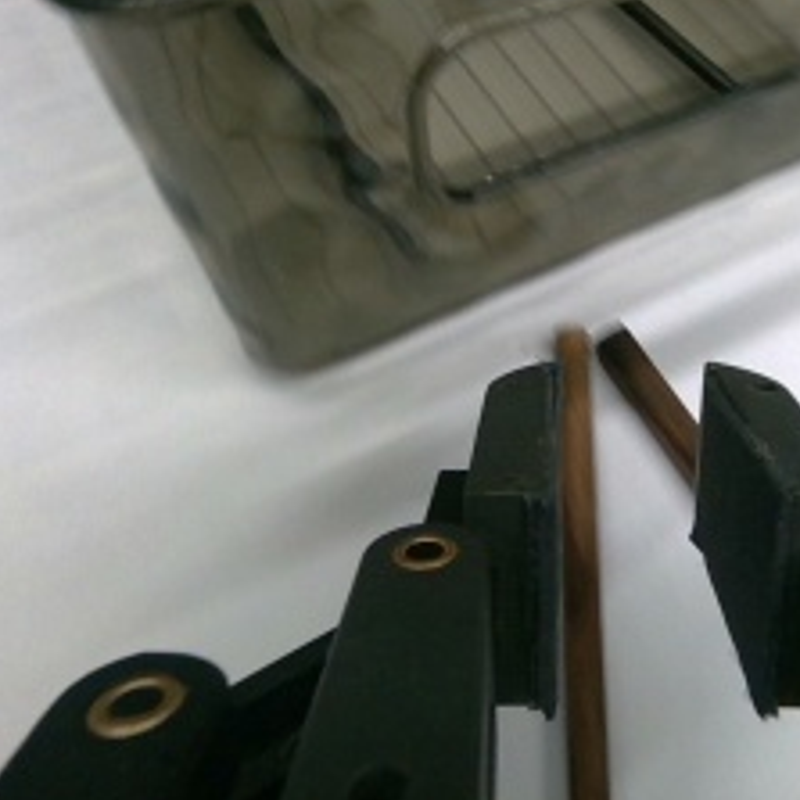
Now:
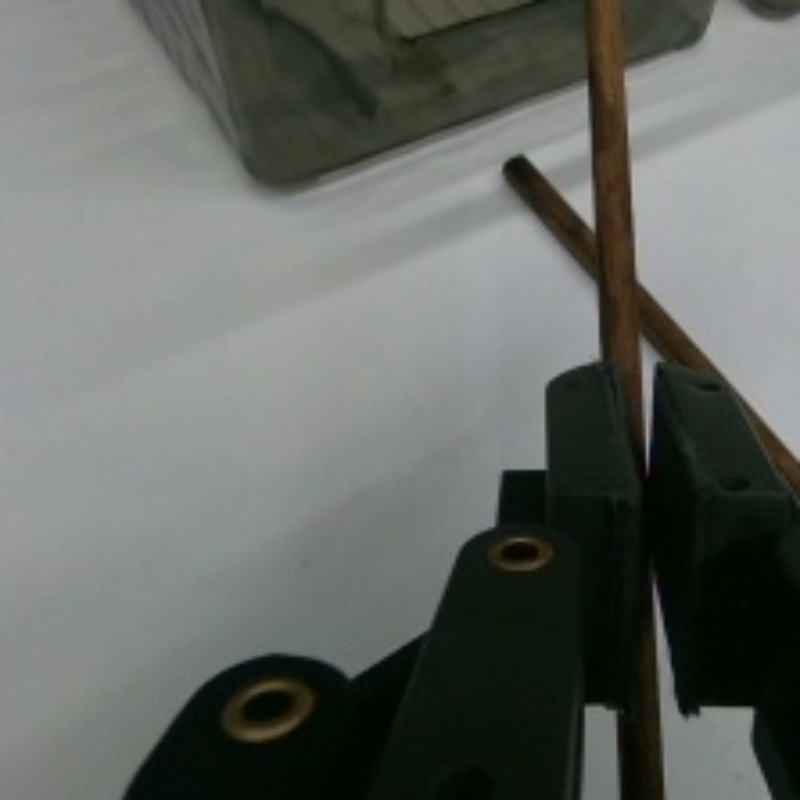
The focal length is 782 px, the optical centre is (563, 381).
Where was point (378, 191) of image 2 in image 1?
[423, 372]
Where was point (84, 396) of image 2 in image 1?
[3, 706]
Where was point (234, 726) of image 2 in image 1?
on the gripper
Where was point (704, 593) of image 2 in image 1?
on the gripper
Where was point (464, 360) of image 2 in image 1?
hidden
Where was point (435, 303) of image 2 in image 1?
hidden
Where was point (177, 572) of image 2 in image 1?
out of view
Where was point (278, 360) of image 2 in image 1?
[269, 651]
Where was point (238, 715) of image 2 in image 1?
on the gripper
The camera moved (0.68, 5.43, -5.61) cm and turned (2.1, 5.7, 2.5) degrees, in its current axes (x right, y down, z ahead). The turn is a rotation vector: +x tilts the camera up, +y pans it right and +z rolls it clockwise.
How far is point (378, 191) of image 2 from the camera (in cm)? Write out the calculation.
Same point in image 1: (423, 372)
Lens distortion: small
Corrected for the turn = (423, 372) rotated by (-2.1, -5.7, -2.5) degrees = (341, 409)
Disparity in y = 409 - 191 = 218 px
Pixels from centre = 409 - 381 = 28 px
Depth = (focal length * move down - pixels from centre * move ahead) / disparity = (782 * 5.43 - 28 * (-5.61)) / 218 = (4246.26 - (-157.08)) / 218 = 4403.34 / 218 = 20.2 cm
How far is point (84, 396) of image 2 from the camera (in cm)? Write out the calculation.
Same point in image 1: (3, 706)
Lens distortion: small
Corrected for the turn = (3, 706) rotated by (-2.1, -5.7, -2.5) degrees = (-118, 797)
Disparity in y = 797 - 396 = 401 px
Pixels from centre = 797 - 381 = 416 px
Depth = (focal length * move down - pixels from centre * move ahead) / disparity = (782 * 5.43 - 416 * (-5.61)) / 401 = (4246.26 - (-2333.76)) / 401 = 6580.02 / 401 = 16.4 cm
